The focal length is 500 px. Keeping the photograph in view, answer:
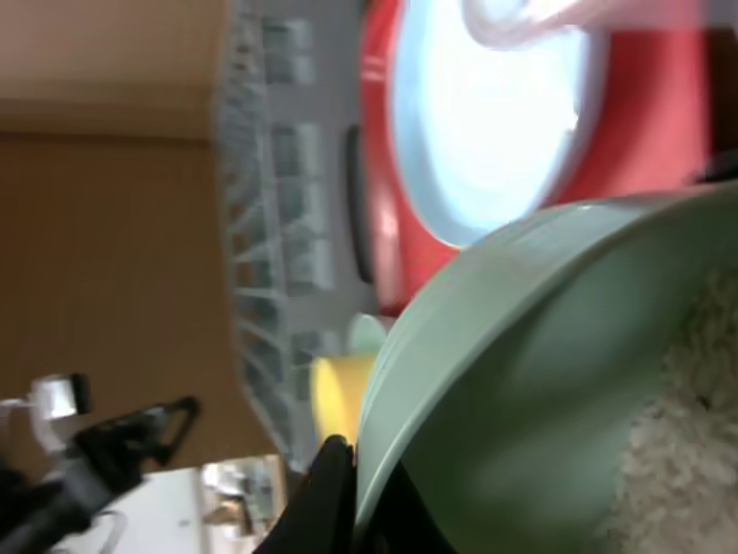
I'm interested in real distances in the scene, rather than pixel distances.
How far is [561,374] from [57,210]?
35.51 inches

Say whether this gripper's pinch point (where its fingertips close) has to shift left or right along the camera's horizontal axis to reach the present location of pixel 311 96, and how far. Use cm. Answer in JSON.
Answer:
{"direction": "left", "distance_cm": 4.9}

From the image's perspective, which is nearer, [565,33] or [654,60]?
[654,60]

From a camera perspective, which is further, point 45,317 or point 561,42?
point 45,317

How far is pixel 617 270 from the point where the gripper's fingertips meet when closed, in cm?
6.7

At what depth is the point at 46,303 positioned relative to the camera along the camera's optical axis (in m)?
0.80

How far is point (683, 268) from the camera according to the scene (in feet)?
0.36

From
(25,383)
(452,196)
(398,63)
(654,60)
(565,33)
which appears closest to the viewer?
(654,60)

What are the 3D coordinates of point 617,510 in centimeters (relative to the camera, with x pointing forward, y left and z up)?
(12.9, -6.4, -6.0)

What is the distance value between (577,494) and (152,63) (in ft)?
2.94

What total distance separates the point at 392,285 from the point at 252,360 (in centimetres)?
46.0

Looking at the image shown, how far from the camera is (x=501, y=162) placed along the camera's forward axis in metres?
0.28

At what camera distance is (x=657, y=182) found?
0.633 ft

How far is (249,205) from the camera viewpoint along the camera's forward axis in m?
0.79

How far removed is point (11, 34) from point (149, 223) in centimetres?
32.9

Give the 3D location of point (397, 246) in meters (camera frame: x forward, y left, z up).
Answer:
(0.429, -0.024, 0.026)

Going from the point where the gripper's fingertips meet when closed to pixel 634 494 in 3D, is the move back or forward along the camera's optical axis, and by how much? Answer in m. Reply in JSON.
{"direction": "forward", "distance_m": 0.031}

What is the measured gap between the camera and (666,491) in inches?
4.78

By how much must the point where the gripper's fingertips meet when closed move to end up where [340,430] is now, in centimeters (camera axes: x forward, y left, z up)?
(24.1, 1.7, -6.9)

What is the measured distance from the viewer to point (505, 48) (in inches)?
10.30

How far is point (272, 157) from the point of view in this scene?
437mm

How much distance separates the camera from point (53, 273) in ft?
2.64

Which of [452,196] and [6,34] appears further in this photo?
[6,34]

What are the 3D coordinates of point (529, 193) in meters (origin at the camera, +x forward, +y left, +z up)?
(0.254, -0.081, 0.042)

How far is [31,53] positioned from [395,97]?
683mm

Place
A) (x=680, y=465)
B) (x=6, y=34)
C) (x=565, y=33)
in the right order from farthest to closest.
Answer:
1. (x=6, y=34)
2. (x=565, y=33)
3. (x=680, y=465)

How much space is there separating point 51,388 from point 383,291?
31.7cm
